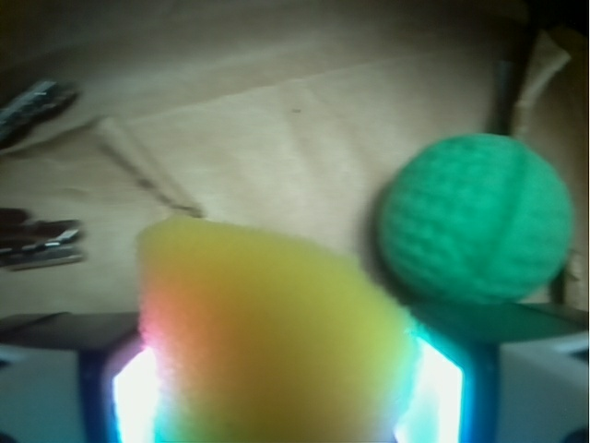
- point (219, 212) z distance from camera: 7.4 cm
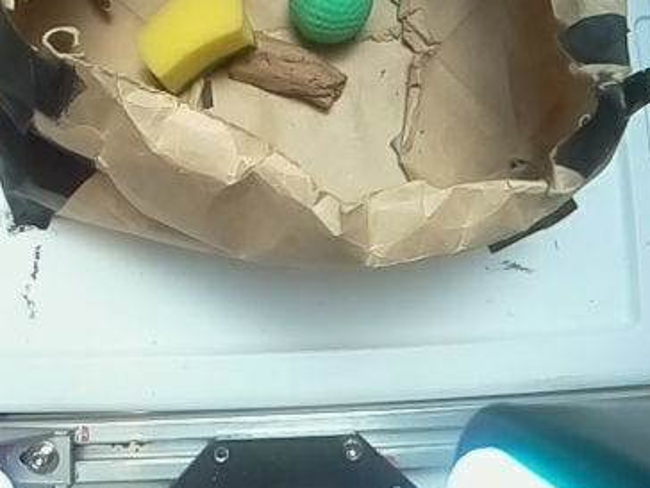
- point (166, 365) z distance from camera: 27.1 cm
